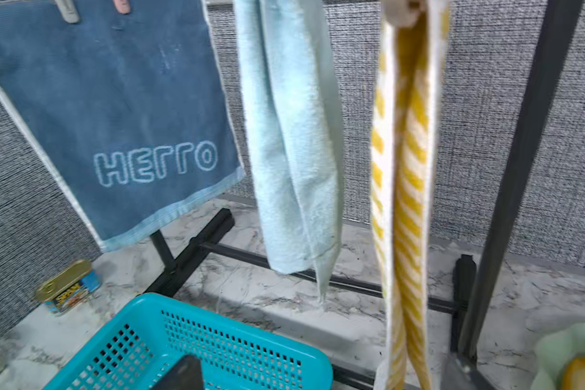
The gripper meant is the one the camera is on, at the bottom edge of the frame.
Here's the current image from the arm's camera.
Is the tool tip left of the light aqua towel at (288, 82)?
no
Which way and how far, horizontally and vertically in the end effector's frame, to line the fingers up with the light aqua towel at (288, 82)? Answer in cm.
It's 2.7 cm left and 5.3 cm up.
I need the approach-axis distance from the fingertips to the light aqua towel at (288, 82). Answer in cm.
Around 17.4 cm forward.
